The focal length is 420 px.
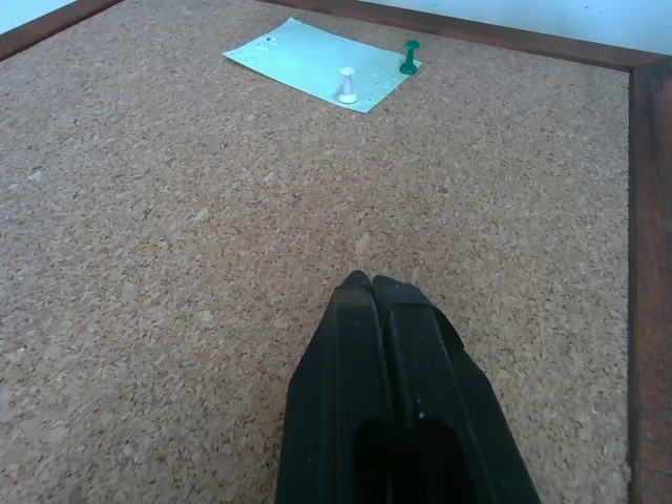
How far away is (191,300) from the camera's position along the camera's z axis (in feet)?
0.349

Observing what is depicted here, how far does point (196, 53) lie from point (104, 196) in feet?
0.323

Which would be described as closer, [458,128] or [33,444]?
[33,444]

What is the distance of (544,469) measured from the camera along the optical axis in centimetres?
8.3

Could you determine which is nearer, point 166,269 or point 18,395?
point 18,395

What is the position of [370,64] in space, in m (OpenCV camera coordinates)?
(0.015, -0.086, 0.186)

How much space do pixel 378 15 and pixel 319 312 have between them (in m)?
0.184

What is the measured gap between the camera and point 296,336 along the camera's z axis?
0.100m

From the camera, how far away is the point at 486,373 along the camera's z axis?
95 mm

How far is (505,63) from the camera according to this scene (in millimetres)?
188

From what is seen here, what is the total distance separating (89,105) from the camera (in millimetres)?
163

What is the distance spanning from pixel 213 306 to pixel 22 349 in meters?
0.046

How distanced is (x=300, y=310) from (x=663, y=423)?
0.085 meters

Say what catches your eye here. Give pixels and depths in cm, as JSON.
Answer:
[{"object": "green note", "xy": [320, 63], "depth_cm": 18.6}, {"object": "dark green pushpin", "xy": [408, 56], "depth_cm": 18.2}, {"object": "white pushpin", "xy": [347, 86], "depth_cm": 16.5}]

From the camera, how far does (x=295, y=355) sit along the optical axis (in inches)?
3.83

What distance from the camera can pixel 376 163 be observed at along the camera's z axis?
0.142 meters

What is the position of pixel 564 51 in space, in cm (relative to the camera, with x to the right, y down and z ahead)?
(10.7, -9.6, 19.2)

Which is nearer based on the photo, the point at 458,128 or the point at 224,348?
the point at 224,348
